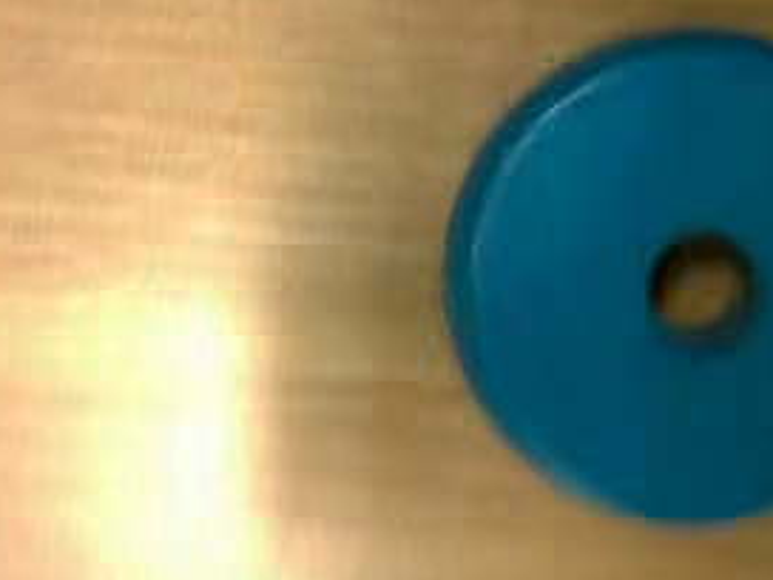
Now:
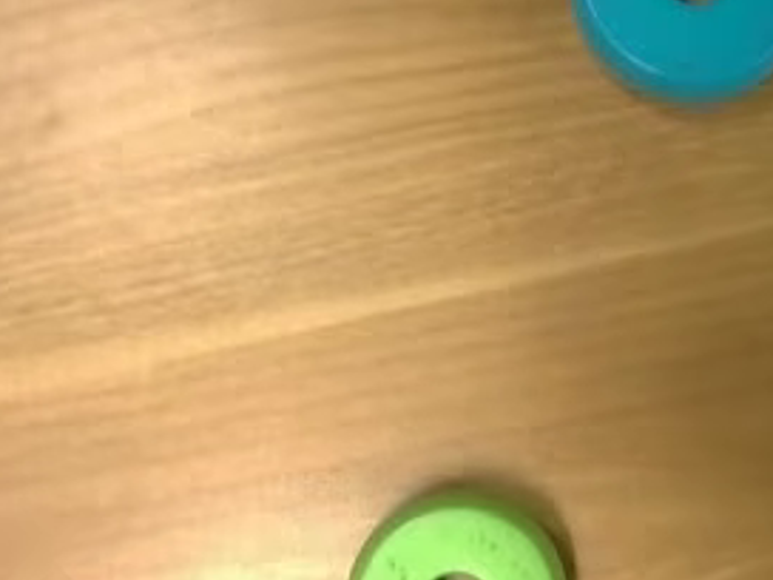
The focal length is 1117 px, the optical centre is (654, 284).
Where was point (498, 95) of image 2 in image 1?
out of view
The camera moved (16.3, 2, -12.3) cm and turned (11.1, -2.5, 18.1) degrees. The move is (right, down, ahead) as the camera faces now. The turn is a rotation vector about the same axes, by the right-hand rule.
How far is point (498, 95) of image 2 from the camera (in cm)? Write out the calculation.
Same point in image 1: out of view, so can't triangulate
Estimated depth ≈ 29.6 cm
